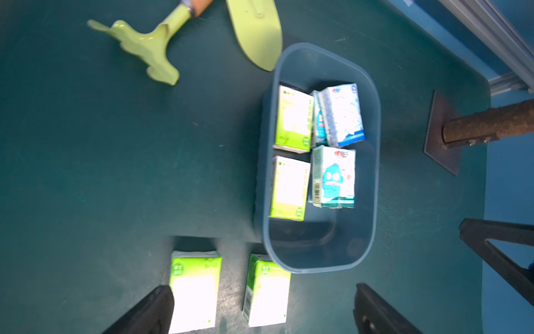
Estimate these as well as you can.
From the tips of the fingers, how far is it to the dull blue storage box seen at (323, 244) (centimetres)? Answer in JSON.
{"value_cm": 20.3}
